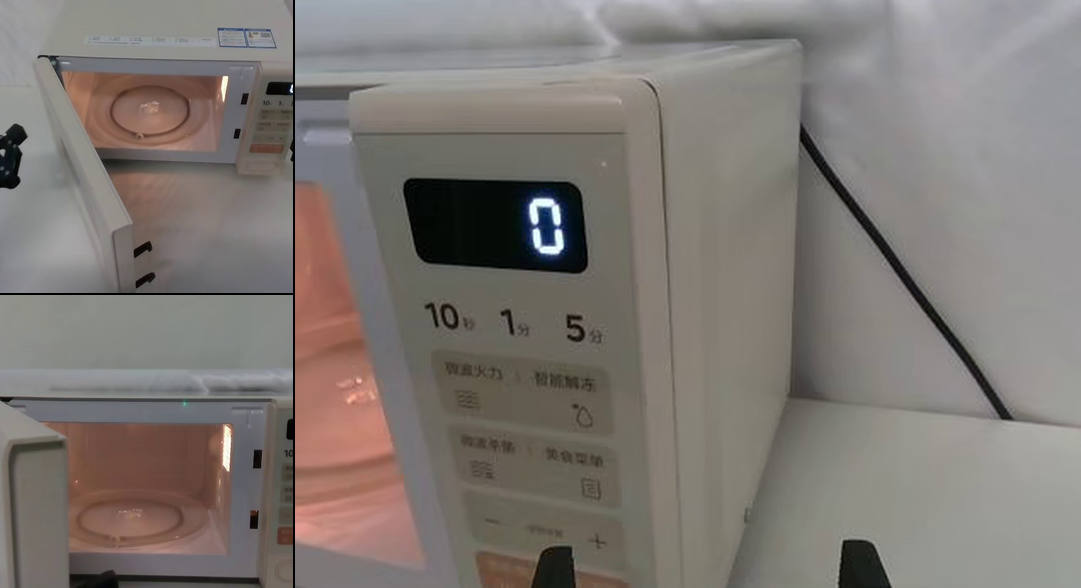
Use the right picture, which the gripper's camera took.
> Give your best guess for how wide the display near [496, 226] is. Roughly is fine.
0.02 metres
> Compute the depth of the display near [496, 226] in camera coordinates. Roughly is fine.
0.17 metres
